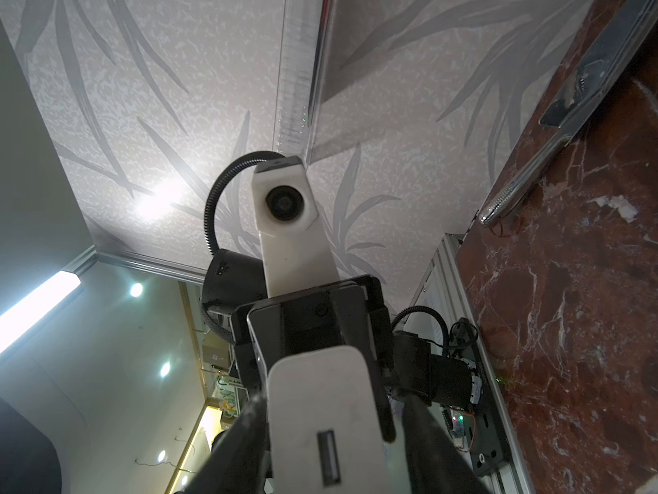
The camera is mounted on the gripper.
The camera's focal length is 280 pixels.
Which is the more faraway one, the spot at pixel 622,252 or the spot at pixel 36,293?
The spot at pixel 36,293.

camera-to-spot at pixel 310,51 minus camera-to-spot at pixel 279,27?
Roughly -85 mm.

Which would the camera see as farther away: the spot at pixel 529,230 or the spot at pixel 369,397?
The spot at pixel 529,230.

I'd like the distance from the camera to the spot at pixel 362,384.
Roughly 80 mm.

